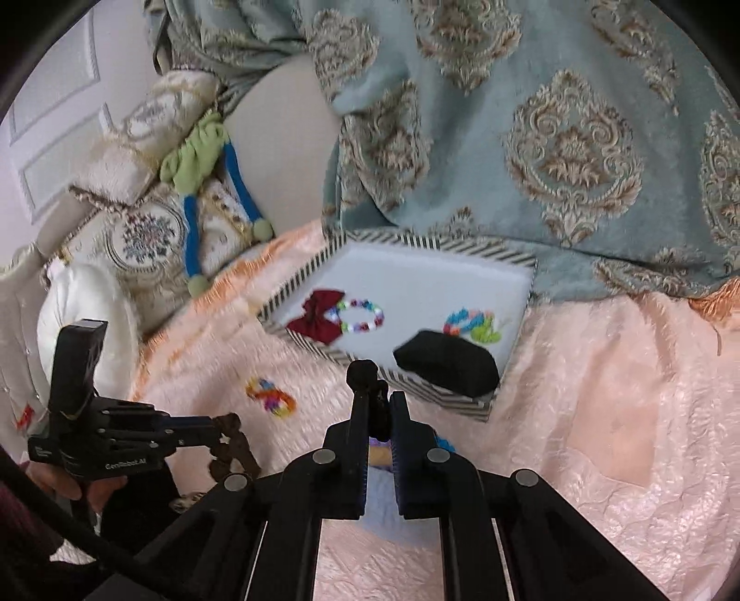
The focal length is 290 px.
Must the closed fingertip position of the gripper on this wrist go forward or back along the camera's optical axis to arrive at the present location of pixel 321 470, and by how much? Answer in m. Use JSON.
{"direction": "back", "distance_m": 0.060}

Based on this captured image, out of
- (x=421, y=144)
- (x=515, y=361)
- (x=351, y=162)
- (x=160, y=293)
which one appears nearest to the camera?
(x=515, y=361)

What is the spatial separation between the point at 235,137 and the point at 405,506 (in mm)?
999

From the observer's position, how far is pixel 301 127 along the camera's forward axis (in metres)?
0.535

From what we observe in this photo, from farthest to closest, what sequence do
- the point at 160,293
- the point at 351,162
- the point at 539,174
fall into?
1. the point at 160,293
2. the point at 351,162
3. the point at 539,174

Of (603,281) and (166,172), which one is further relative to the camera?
(166,172)

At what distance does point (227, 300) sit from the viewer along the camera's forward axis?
0.533 metres

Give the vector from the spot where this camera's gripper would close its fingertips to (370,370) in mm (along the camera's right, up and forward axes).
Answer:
(-2, 17, 1)

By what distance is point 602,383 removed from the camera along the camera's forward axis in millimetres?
208

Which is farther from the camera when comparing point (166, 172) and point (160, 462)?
point (166, 172)

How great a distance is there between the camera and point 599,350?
9.16 inches

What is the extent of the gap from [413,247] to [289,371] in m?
0.261

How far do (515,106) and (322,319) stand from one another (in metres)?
0.423

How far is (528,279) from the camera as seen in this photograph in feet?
1.091

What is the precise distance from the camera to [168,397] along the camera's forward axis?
13.33 inches

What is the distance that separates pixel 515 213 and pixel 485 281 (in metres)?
0.117

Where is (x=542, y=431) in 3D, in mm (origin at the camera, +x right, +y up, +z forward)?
(146, -89, 203)

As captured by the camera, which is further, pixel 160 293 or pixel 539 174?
pixel 160 293

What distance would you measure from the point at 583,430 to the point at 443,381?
141mm

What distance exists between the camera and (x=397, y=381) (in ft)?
0.868

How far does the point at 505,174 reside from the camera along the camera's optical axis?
33.7cm

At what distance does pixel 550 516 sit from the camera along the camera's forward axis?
0.152 ft

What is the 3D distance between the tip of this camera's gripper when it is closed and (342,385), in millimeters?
180

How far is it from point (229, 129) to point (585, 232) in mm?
991

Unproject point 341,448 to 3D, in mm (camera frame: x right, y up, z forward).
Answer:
(-10, -37, 81)

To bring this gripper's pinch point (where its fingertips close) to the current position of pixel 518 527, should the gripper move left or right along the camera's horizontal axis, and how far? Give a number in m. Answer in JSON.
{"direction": "right", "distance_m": 0.033}

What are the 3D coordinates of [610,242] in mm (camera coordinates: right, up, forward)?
(324, 117, 275)
